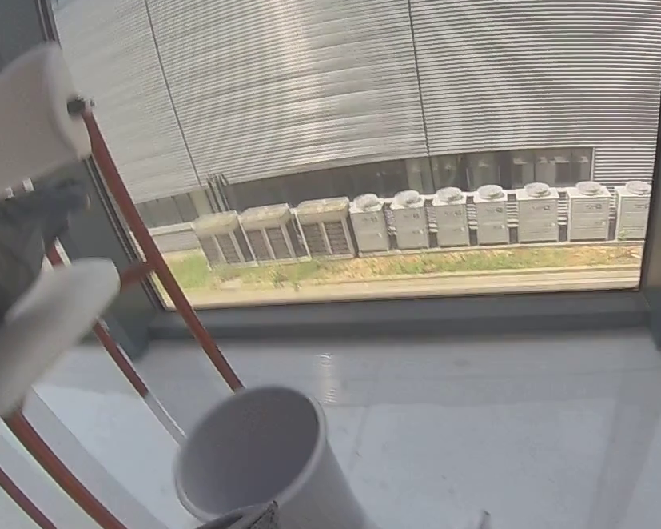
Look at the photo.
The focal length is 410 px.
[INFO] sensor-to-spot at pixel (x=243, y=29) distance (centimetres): 87.5
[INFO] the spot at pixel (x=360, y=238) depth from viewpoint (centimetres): 102.5
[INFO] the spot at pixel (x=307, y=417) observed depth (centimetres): 61.1
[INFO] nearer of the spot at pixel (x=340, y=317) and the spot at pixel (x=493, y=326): spot at pixel (x=493, y=326)
